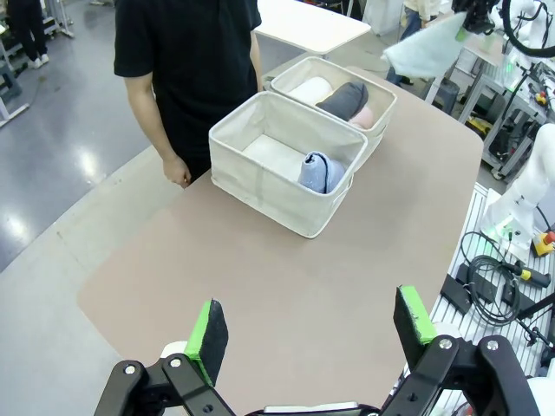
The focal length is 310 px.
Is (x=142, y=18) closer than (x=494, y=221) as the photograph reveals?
Yes

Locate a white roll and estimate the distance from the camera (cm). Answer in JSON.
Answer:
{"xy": [311, 89], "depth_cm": 83.2}

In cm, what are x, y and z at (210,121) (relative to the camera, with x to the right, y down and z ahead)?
(-18.6, -25.3, 83.9)

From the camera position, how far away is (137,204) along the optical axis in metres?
1.658

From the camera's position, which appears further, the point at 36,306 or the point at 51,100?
the point at 51,100

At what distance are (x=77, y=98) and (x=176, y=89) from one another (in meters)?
2.176

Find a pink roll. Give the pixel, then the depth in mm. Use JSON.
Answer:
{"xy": [364, 117], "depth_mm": 812}

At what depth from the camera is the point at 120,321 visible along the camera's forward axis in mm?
509

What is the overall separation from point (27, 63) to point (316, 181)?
3.983 m

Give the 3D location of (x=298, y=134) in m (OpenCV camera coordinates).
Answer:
(0.053, -0.190, 0.755)

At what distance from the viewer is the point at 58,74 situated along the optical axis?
243.2cm

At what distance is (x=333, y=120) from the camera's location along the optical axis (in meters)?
0.667

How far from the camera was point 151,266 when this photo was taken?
1.900 feet

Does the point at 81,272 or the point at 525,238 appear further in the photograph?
the point at 81,272

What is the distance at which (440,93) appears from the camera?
2.260 metres

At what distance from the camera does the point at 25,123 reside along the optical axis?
2003 millimetres

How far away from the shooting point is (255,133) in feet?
2.550

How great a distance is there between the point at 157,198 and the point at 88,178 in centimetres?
55.2

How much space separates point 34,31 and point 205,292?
3.577 meters
